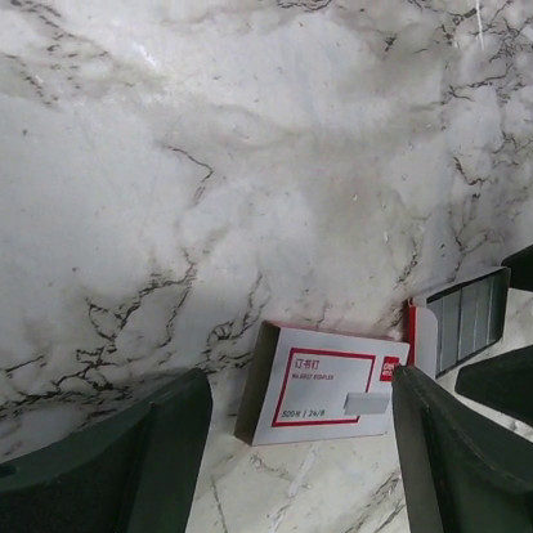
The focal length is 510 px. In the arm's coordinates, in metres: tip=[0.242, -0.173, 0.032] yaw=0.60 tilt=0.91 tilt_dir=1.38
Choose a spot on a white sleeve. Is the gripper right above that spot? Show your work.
White sleeve: at (319, 385)
Going straight down, the gripper lands at: (275, 366)
Error right in the image ≈ 0.018 m
Error up in the image ≈ -0.012 m
Image right, in the arm's axes = (cos(yaw), sin(yaw)) = (cos(0.60), sin(0.60)) = (0.825, 0.565)
Image up, in the arm's axes = (-sin(yaw), cos(yaw)) = (-0.565, 0.825)
Move = error right × image right + error up × image up = 0.018 × (0.825, 0.565) + (-0.012) × (-0.565, 0.825) = (0.022, 0.000) m
New position = tip + move = (0.242, -0.173) + (0.022, 0.000) = (0.264, -0.173) m
Distance to move = √(0.022² + 0.000²) = 0.022 m
Lined up (within 0.02 m)? 0.022 ≥ 0.02, so no
